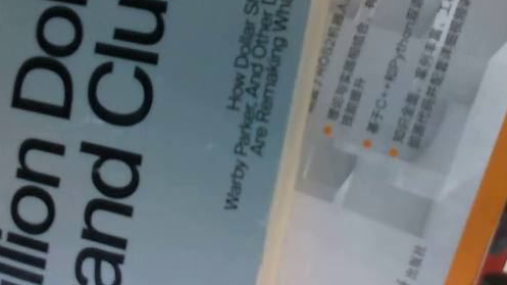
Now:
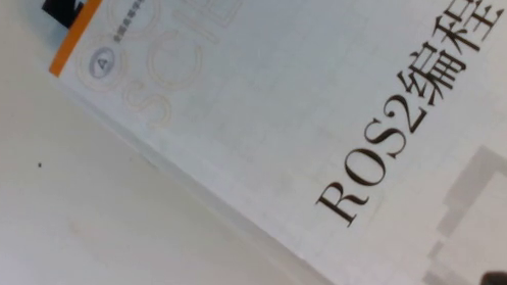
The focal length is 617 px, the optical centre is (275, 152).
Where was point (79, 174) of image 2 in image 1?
out of view
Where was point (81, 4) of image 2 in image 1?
out of view
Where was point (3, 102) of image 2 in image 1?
out of view
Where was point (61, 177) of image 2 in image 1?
out of view
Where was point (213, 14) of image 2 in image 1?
out of view
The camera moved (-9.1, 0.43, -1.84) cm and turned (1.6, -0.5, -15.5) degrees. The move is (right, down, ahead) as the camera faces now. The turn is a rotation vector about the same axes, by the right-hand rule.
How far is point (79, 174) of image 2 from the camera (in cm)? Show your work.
Match in image 1: out of view, so can't triangulate
Estimated depth: about 35.8 cm
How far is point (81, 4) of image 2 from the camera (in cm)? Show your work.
Match in image 1: out of view, so can't triangulate
Estimated depth: about 30.0 cm
